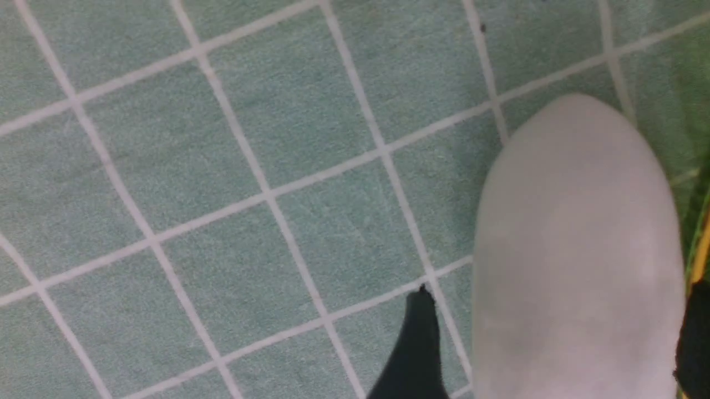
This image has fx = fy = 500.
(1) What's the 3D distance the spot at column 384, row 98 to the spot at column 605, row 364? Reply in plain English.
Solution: It's about 10.2 centimeters.
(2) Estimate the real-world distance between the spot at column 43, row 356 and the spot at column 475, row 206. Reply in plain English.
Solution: It's about 15.6 centimeters.
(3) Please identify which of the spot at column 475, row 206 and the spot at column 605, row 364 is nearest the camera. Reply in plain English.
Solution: Pretty sure it's the spot at column 605, row 364.
